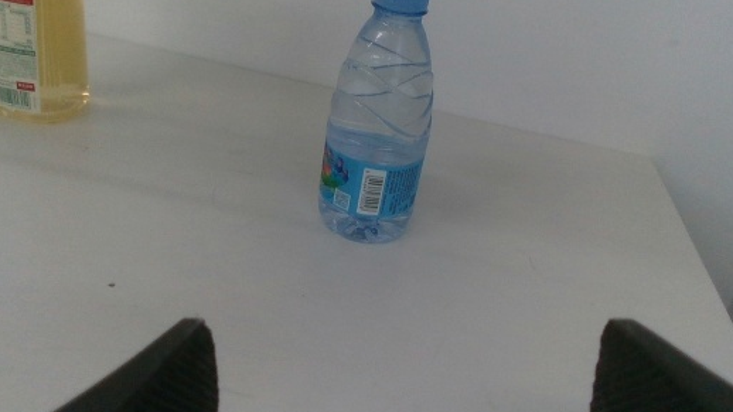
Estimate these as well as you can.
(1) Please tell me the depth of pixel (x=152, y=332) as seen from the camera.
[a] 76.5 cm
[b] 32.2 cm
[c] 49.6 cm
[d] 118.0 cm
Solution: b
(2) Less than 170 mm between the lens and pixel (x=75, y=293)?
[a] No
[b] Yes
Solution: a
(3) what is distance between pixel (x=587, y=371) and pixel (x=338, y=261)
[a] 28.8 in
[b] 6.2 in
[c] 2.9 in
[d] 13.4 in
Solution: b
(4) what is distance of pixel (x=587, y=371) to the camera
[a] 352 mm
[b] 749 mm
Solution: a
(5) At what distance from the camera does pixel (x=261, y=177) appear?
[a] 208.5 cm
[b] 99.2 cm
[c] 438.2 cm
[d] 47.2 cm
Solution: d
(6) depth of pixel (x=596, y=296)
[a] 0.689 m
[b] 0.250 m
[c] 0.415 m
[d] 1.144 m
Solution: c
